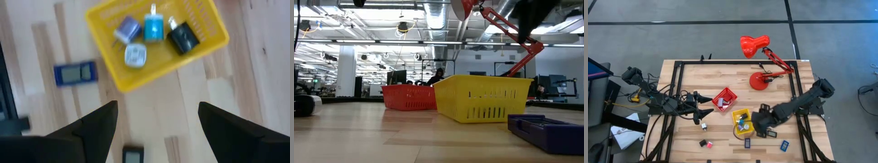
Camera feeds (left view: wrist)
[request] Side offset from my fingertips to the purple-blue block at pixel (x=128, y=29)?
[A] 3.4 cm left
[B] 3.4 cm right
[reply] [A]
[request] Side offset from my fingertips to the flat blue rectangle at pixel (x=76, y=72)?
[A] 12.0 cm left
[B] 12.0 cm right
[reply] [A]
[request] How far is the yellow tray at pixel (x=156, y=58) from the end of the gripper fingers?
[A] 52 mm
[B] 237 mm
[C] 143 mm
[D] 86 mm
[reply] [C]
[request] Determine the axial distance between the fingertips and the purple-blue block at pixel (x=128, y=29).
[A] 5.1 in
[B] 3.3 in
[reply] [A]
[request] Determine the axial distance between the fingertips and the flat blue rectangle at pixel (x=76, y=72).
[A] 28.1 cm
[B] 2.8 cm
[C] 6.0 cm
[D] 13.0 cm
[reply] [D]
